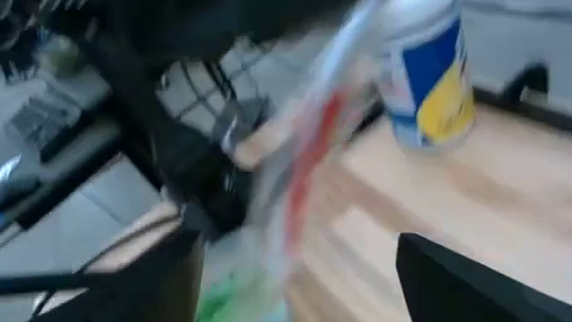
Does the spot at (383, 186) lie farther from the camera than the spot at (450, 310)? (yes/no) yes
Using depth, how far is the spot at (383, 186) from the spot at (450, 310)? 47.2 centimetres
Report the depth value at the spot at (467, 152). 52.7 centimetres
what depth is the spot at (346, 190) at 56.4 centimetres
